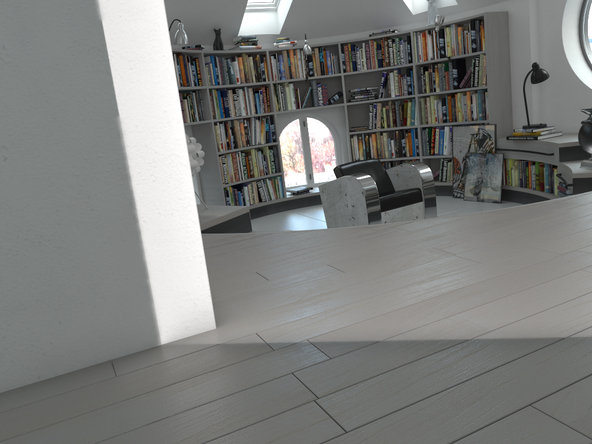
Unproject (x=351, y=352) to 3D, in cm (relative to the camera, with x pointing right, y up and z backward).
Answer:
(14, -36, -125)

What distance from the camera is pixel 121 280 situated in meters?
1.36

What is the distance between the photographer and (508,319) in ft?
4.33

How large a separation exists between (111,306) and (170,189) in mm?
343

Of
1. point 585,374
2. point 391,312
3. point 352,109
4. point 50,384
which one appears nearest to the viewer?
point 585,374

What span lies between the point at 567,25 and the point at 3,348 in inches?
228

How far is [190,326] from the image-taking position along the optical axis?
1457 mm

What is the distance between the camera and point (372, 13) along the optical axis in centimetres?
641

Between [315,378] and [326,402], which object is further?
[315,378]

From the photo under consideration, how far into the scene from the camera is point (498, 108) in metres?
5.74

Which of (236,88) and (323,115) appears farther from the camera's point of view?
(323,115)

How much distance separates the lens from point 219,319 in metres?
1.55

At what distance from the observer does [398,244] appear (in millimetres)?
2113

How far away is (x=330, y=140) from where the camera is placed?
34047 millimetres

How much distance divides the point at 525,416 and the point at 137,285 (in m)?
0.97

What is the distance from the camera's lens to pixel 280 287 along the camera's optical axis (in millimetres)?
1769

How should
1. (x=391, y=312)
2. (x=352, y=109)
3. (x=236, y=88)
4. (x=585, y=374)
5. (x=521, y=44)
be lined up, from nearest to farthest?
(x=585, y=374) → (x=391, y=312) → (x=521, y=44) → (x=236, y=88) → (x=352, y=109)

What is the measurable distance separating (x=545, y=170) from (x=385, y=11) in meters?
2.79

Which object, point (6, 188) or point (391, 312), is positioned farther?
point (391, 312)

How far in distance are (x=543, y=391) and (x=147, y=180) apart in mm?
1039

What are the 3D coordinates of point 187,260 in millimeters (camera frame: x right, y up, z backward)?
(-304, -150, -1429)

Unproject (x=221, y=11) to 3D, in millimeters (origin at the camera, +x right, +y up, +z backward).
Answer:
(-841, 2212, -5802)

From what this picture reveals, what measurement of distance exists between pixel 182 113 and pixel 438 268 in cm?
434
